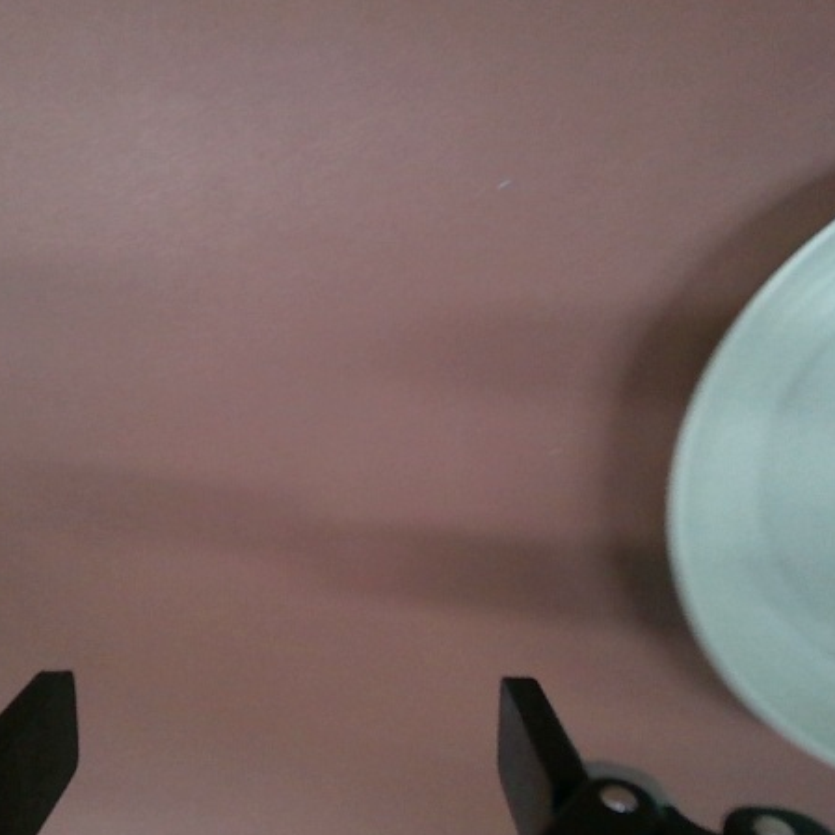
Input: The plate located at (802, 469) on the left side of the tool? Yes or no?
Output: no
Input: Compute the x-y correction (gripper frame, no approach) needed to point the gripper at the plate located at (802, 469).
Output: Move the gripper 17.4 cm right and 3.6 cm up.
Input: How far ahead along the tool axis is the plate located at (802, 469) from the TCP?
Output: Close to 9.0 cm.
